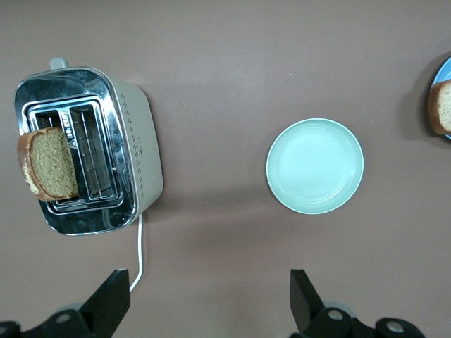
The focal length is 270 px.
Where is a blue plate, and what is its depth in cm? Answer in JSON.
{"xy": [315, 158], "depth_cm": 57.0}
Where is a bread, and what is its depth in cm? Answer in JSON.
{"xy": [44, 156], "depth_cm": 37.8}
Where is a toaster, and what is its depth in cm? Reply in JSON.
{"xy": [102, 113], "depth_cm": 39.1}
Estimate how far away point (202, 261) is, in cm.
61.8
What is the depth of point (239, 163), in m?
0.581
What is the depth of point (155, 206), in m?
0.600
